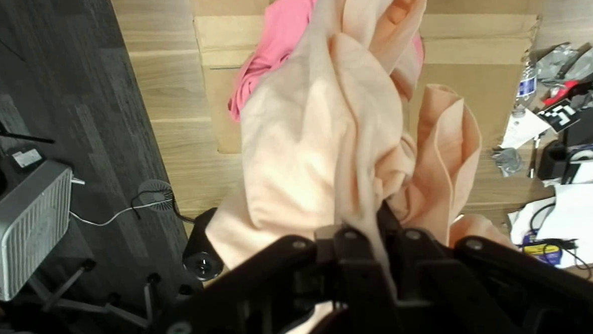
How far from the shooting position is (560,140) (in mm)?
872

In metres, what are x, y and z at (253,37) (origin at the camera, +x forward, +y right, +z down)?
(0.519, -0.061, -0.182)

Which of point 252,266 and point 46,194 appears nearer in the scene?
point 252,266

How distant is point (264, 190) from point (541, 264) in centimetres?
10.0

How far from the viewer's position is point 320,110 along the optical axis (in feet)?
0.467

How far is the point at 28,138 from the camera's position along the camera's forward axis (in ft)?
6.055

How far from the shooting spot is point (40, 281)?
2.501 m

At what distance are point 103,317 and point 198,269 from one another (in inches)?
87.40

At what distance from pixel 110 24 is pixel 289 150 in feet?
5.583

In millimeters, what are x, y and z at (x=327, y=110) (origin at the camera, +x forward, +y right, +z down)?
(141, 12, -22)

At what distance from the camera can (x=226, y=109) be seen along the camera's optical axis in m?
0.582

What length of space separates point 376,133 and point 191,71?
78.0cm

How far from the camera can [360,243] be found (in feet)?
0.402

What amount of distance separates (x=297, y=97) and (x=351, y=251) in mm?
68

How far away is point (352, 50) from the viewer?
15.2cm

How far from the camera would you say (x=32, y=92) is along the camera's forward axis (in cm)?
173.3

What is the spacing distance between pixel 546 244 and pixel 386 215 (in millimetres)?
1150

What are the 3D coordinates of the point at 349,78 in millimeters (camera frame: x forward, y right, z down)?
(147, 21, -35)

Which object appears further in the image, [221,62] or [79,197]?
[79,197]

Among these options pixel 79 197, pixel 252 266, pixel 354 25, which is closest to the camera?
pixel 252 266

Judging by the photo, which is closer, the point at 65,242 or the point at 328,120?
the point at 328,120

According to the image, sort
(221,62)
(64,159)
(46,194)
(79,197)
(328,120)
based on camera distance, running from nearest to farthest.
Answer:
(328,120) < (221,62) < (46,194) < (64,159) < (79,197)

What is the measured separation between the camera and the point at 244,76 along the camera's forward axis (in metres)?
0.539
